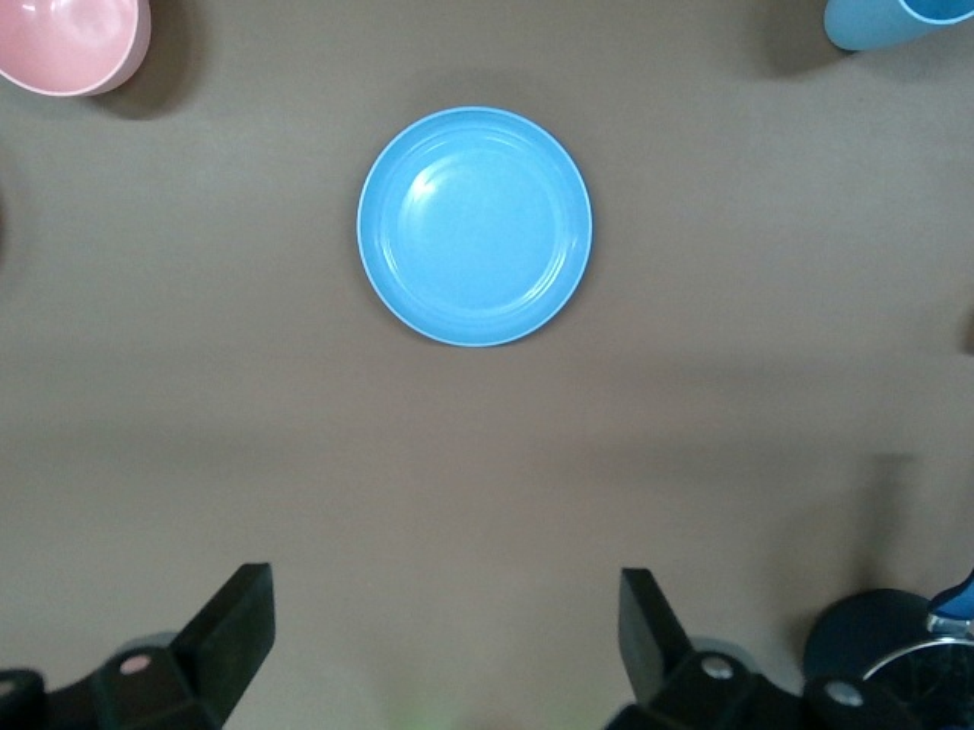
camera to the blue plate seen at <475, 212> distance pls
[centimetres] ~50.9 centimetres.
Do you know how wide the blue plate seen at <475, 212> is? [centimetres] ~19.9 centimetres.
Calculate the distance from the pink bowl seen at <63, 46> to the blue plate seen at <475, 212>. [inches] ~14.2 inches.
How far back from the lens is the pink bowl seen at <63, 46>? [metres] ~0.478 metres.
